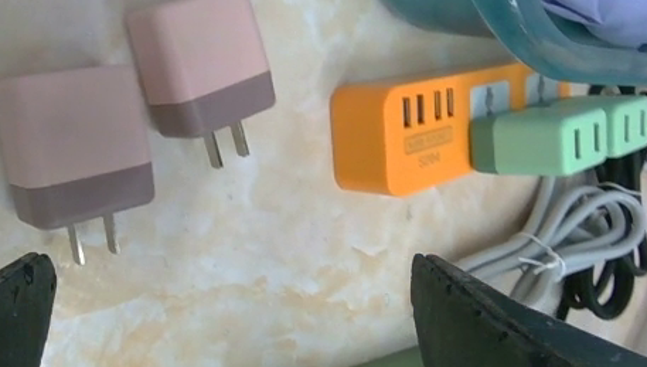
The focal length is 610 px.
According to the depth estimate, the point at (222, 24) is eight inches from the camera.
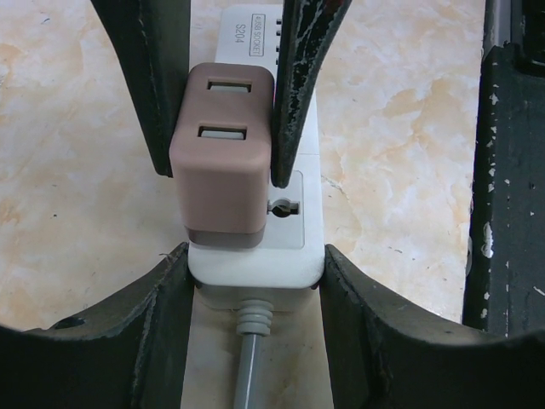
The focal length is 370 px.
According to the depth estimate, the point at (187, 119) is four inches from the camera.
